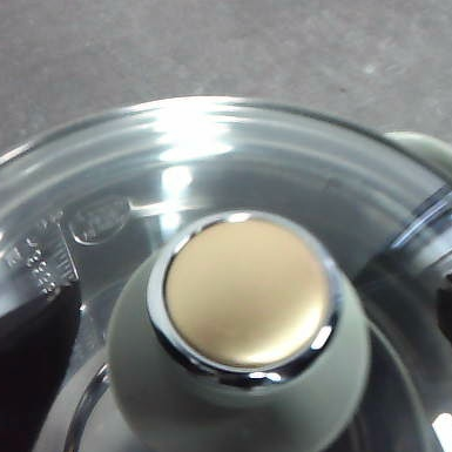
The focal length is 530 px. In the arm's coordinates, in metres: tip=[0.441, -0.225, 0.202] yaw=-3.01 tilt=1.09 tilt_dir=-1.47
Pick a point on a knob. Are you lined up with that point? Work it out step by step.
Knob: pixel (242, 339)
Spot straight below the gripper: (262, 295)
Error right in the image ~ -0.005 m
Error up in the image ~ -0.013 m
Image right, in the arm's axes = (cos(yaw), sin(yaw)) = (cos(-3.01), sin(-3.01)) = (-0.991, -0.131)
Image up, in the arm's axes = (-sin(yaw), cos(yaw)) = (0.131, -0.991)
Move = error right * image right + error up * image up = -0.005 * (-0.991, -0.131) + (-0.013) * (0.131, -0.991) = (0.003, 0.014) m
New position = tip + move = (0.441, -0.225) + (0.003, 0.014) = (0.444, -0.211) m
Distance to move = sqrt(0.003**2 + 0.014**2) = 0.014 m
Lined up (within 0.02 m)? 0.014 < 0.02, so yes
